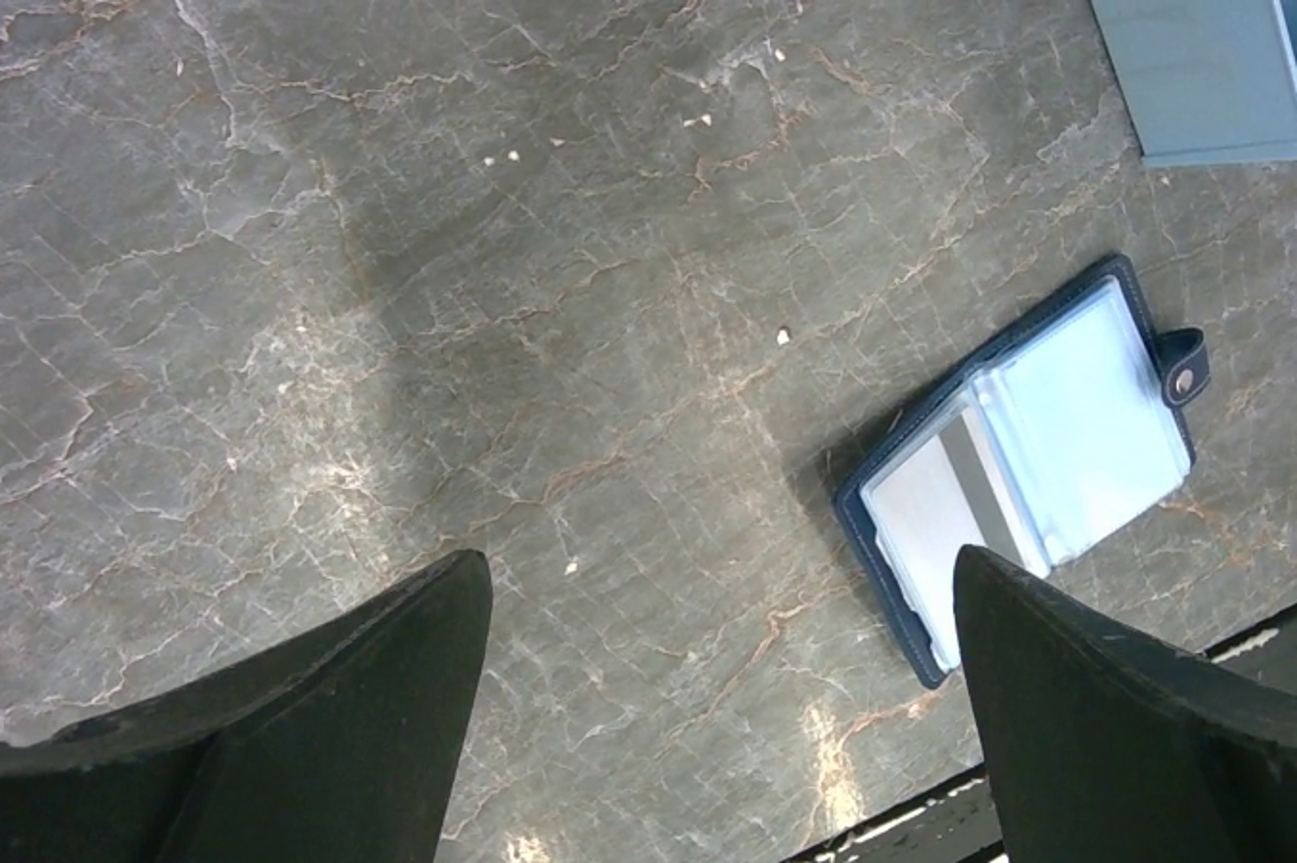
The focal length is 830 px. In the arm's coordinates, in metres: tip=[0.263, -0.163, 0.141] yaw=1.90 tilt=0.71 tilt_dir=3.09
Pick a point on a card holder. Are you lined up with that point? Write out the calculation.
Card holder: pixel (1040, 449)
Going straight down, the gripper lands at: (596, 429)
Error right in the picture ≈ 0.172 m
Error up in the picture ≈ -0.017 m
Picture right, in the arm's axes = (cos(yaw), sin(yaw)) = (cos(1.90), sin(1.90)) = (-0.323, 0.946)
Picture up, in the arm's axes = (-sin(yaw), cos(yaw)) = (-0.946, -0.323)
Move = error right × picture right + error up × picture up = 0.172 × (-0.323, 0.946) + (-0.017) × (-0.946, -0.323) = (-0.039, 0.168) m
Target = tip + move = (0.263, -0.163) + (-0.039, 0.168) = (0.224, 0.005) m
Distance to move = √((-0.039)² + 0.168²) = 0.172 m
Lined up (within 0.02 m)? 0.172 ≥ 0.02, so no
